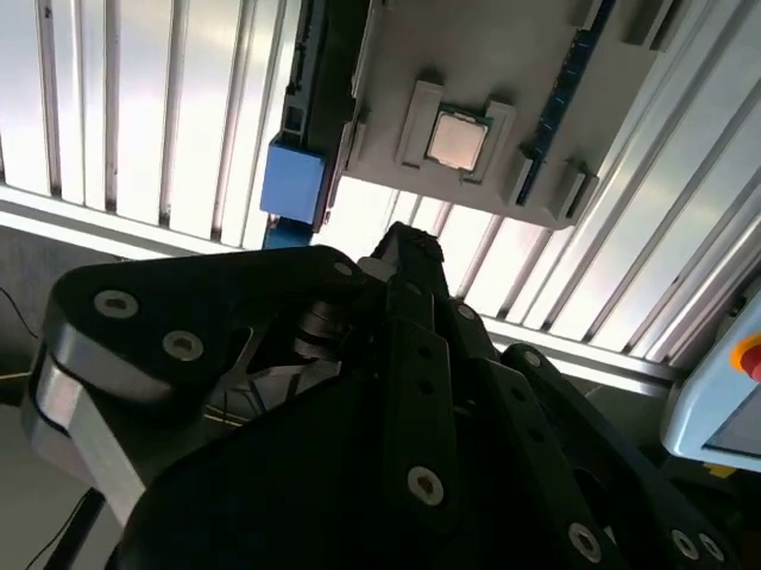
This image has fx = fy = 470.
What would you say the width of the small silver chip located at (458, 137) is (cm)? It's about 3.2 cm across.
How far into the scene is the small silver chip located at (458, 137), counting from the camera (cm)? 30.1 cm or so.
